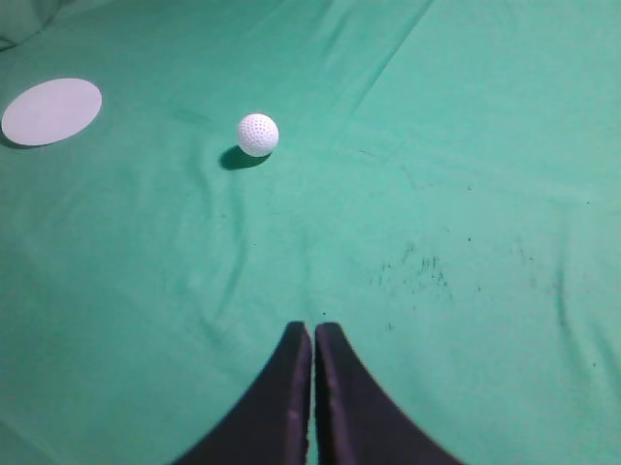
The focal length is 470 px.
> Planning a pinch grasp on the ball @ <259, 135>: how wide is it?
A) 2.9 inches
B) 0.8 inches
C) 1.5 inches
C) 1.5 inches
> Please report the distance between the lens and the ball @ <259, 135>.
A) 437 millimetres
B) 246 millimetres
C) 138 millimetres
A) 437 millimetres
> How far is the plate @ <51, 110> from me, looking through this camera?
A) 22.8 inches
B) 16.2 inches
A) 22.8 inches
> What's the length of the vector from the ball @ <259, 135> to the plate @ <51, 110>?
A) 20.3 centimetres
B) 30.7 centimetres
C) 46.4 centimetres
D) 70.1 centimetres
B) 30.7 centimetres
